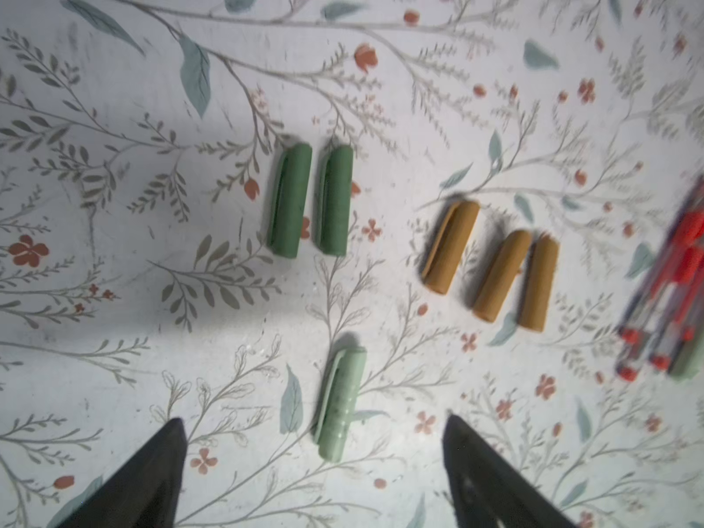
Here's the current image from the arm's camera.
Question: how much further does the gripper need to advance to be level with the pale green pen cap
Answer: 0.047 m

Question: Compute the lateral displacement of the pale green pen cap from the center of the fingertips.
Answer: 0.015 m right

